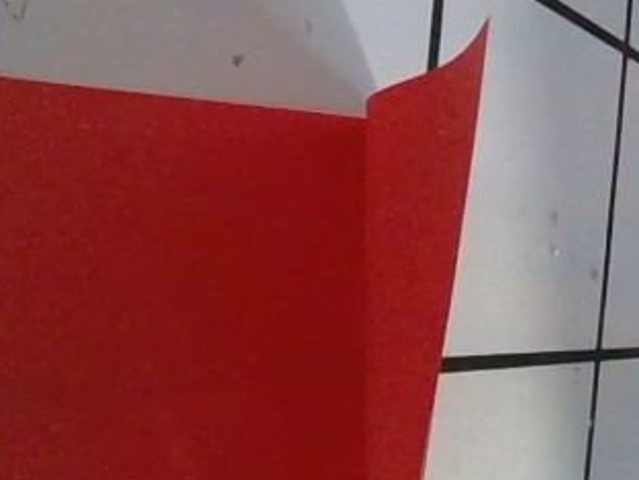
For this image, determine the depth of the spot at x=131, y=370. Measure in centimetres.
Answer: 13 centimetres.
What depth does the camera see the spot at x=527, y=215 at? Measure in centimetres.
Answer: Approximately 22 centimetres.
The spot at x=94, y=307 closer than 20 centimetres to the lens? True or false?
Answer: true
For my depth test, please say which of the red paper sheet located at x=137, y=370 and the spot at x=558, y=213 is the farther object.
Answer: The more distant is the spot at x=558, y=213.
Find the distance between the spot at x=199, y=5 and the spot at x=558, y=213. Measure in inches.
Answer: It's about 5 inches.
